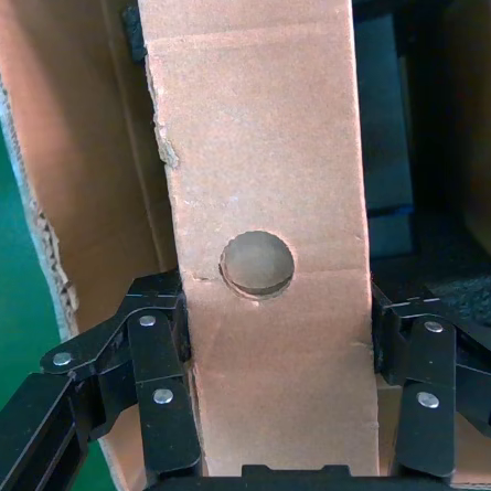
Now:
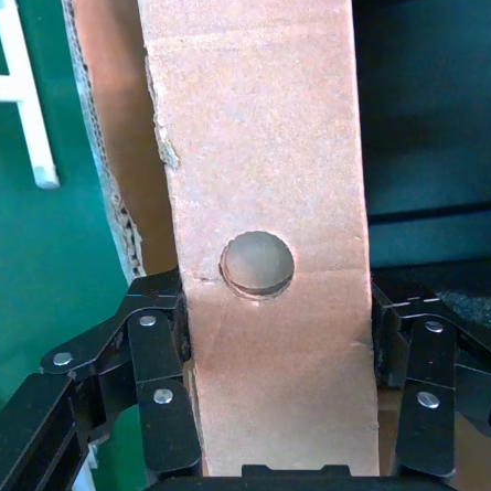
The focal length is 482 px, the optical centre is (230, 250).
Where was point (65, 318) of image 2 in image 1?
out of view
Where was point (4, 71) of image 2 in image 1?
out of view
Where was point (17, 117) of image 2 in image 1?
out of view
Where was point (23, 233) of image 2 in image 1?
out of view
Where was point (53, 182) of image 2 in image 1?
out of view
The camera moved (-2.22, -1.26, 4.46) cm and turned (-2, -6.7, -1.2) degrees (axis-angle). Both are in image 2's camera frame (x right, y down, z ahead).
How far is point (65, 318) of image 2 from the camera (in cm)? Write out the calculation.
Same point in image 1: out of view, so can't triangulate
Depth by eye ≈ 150.0 cm
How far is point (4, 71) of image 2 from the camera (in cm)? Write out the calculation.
Same point in image 1: out of view, so can't triangulate
Depth by eye ≈ 126.4 cm
